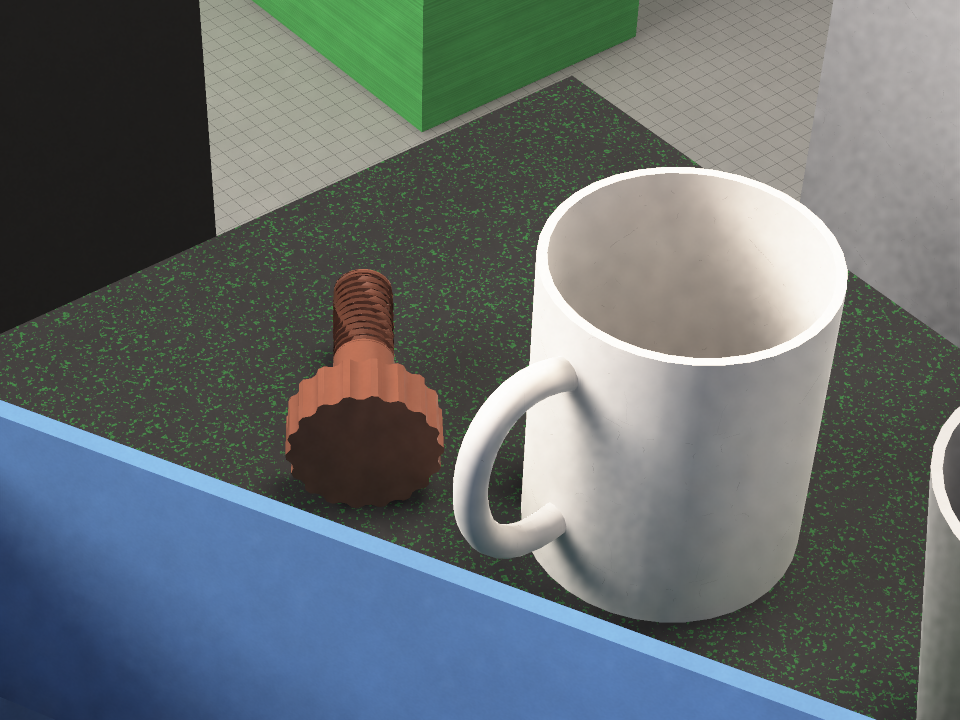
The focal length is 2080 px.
Question: How much jaw opening does the mug located at [655, 433] require?
Answer: approximately 0.087 meters

Question: Measure the mug located at [655, 433] for me, longest side.
Answer: approximately 0.134 meters

Question: I'm wondering how far the bolt located at [364, 408] is from the mug located at [655, 433].
Answer: approximately 0.098 meters

